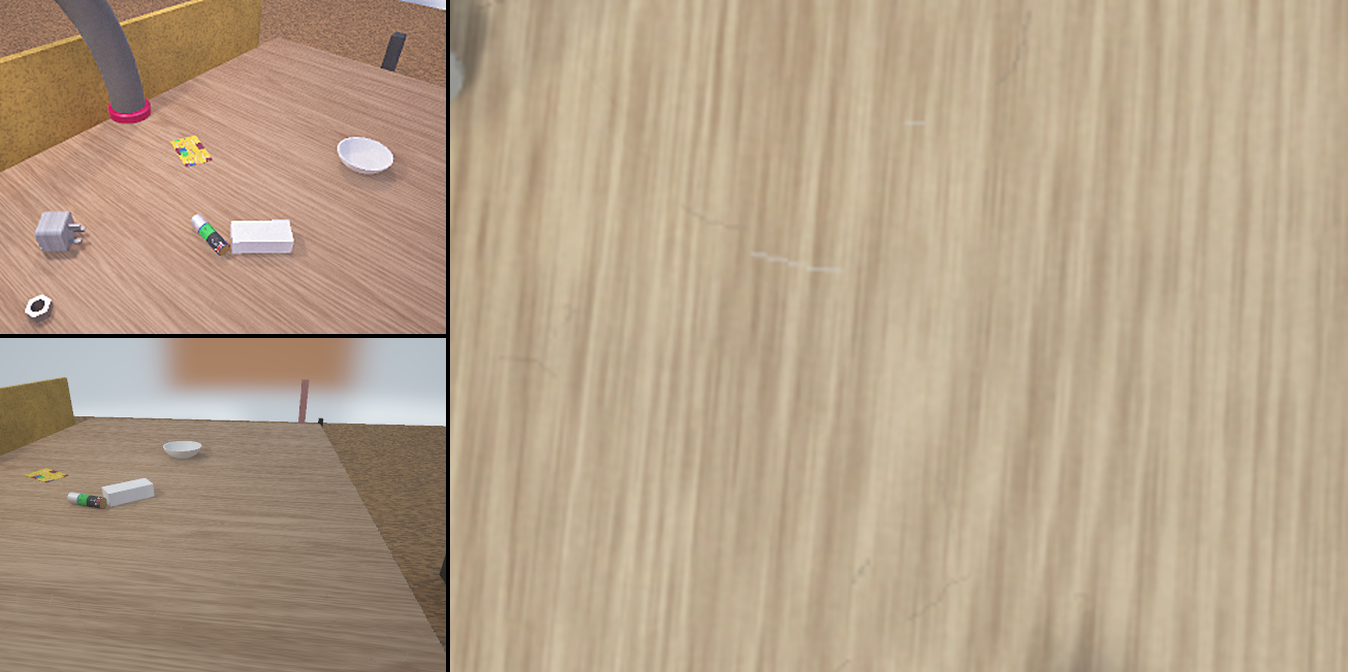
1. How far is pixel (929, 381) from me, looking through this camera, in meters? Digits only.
0.27
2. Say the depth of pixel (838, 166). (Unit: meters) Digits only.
0.28
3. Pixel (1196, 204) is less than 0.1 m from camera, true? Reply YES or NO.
NO.
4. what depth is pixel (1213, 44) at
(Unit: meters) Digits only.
0.28
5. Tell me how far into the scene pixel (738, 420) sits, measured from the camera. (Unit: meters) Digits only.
0.27
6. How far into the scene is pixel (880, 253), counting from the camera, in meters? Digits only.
0.28
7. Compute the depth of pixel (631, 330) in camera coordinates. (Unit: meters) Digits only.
0.28
